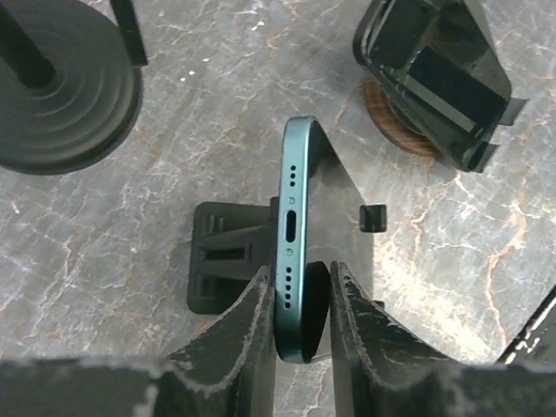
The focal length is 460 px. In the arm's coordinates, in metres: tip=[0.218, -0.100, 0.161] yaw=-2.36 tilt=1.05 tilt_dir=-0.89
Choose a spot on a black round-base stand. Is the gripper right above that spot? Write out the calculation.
Black round-base stand: at (45, 128)
Spot straight below the gripper: (309, 273)
Error right in the picture ≈ -0.134 m
Error up in the picture ≈ 0.088 m
Picture right, in the arm's axes = (cos(yaw), sin(yaw)) = (cos(-2.36), sin(-2.36)) = (-0.710, -0.704)
Picture up, in the arm's axes = (-sin(yaw), cos(yaw)) = (0.704, -0.710)
Move = error right × picture right + error up × picture up = -0.134 × (-0.710, -0.704) + 0.088 × (0.704, -0.710) = (0.157, 0.032) m
Target = tip + move = (0.218, -0.100) + (0.157, 0.032) = (0.375, -0.068) m
Length of the move = √(0.157² + 0.032²) = 0.160 m
Lined up (within 0.02 m)? 0.160 ≥ 0.02, so no
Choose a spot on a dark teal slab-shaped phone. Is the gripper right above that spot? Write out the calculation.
Dark teal slab-shaped phone: at (322, 237)
Spot straight below the gripper: (309, 273)
Error right in the picture ≈ 0.003 m
Error up in the picture ≈ 0.010 m
Picture right, in the arm's axes = (cos(yaw), sin(yaw)) = (cos(-2.36), sin(-2.36)) = (-0.710, -0.704)
Picture up, in the arm's axes = (-sin(yaw), cos(yaw)) = (0.704, -0.710)
Move = error right × picture right + error up × picture up = 0.003 × (-0.710, -0.704) + 0.010 × (0.704, -0.710) = (0.005, -0.009) m
Target = tip + move = (0.218, -0.100) + (0.005, -0.009) = (0.223, -0.109) m
Length of the move = √(0.005² + (-0.009)²) = 0.010 m
Lined up (within 0.02 m)? 0.010 < 0.02, so yes
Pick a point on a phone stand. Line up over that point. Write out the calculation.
Phone stand: at (438, 88)
Spot straight below the gripper: (309, 273)
Error right in the picture ≈ 0.091 m
Error up in the picture ≈ 0.109 m
Picture right, in the arm's axes = (cos(yaw), sin(yaw)) = (cos(-2.36), sin(-2.36)) = (-0.710, -0.704)
Picture up, in the arm's axes = (-sin(yaw), cos(yaw)) = (0.704, -0.710)
Move = error right × picture right + error up × picture up = 0.091 × (-0.710, -0.704) + 0.109 × (0.704, -0.710) = (0.012, -0.141) m
Target = tip + move = (0.218, -0.100) + (0.012, -0.141) = (0.230, -0.241) m
Length of the move = √(0.012² + (-0.141)²) = 0.142 m
Lined up to begin with (within 0.02 m)? 0.142 ≥ 0.02, so no
